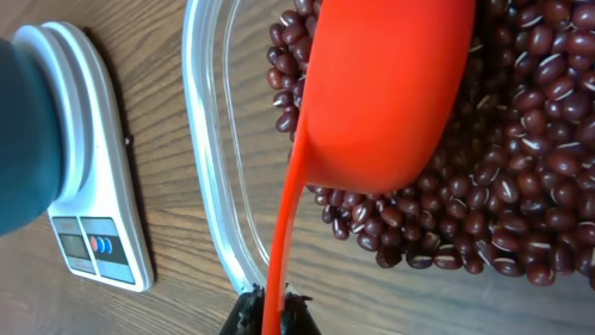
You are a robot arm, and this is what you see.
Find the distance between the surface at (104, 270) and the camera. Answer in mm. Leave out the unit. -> 316
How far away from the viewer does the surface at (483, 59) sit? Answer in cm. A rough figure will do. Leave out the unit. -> 11
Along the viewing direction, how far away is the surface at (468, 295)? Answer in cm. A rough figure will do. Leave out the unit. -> 15
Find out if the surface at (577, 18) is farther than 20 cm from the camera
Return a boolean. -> false
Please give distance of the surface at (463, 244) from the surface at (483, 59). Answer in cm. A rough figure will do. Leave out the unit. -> 5
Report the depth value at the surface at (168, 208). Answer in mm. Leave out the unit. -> 267
